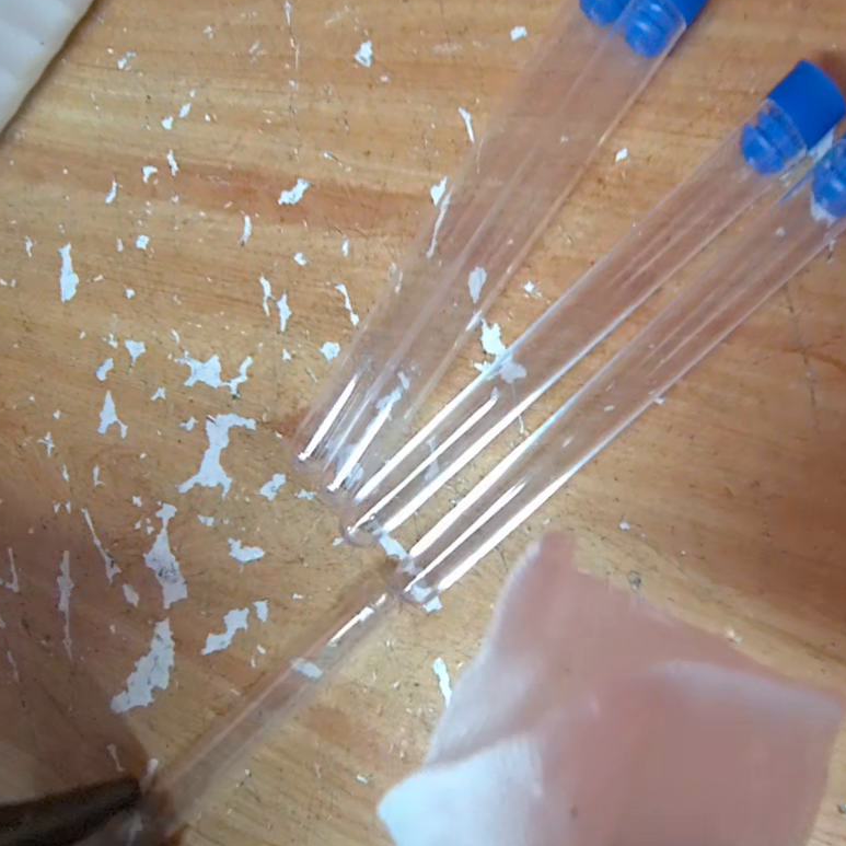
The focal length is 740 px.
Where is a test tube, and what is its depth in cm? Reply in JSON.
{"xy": [755, 167], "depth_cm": 18.0}
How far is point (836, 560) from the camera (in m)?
0.17
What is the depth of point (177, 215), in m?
0.25
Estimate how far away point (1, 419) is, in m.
0.28
